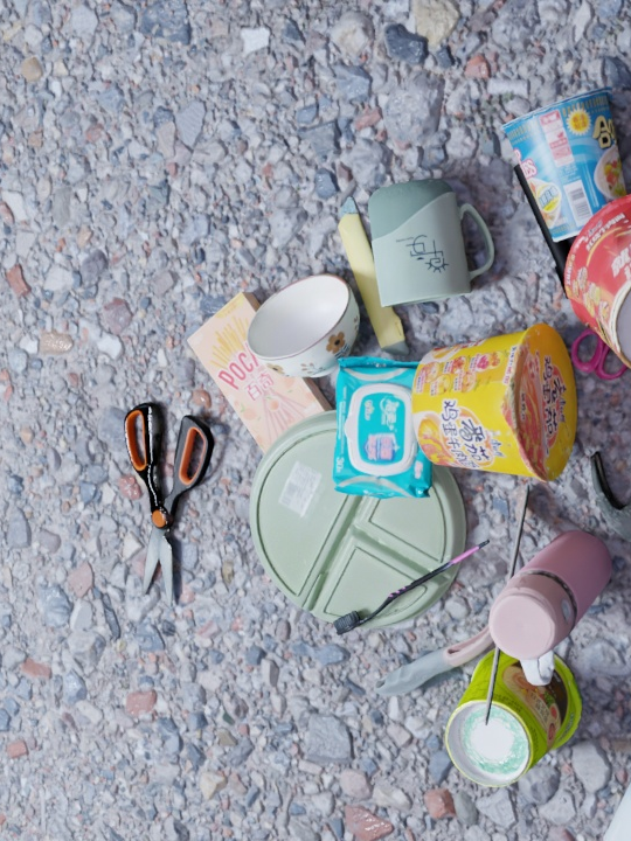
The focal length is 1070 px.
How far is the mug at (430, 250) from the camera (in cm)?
98.7
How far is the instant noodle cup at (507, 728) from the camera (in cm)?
98.8
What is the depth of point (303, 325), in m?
1.009
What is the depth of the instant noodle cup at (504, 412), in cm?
95.6
